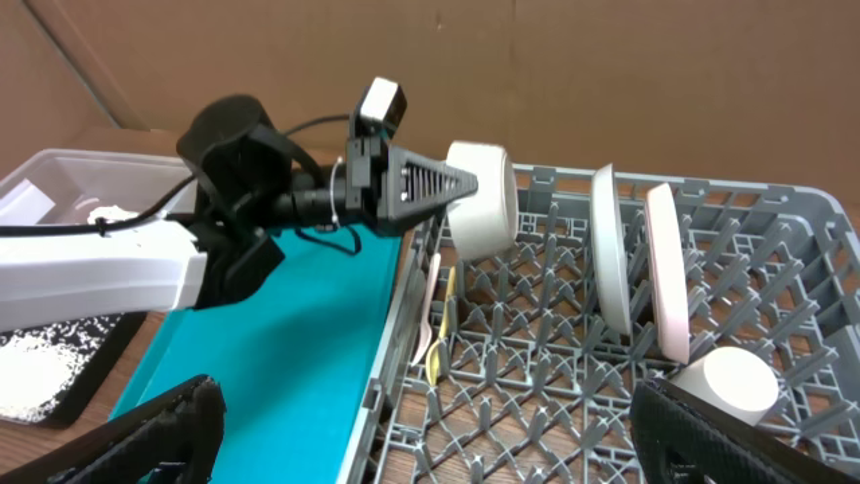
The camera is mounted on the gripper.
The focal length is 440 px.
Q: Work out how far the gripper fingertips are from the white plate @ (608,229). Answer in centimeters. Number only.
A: 34
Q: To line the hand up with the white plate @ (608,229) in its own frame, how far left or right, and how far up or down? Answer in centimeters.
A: 16 right, then 8 down
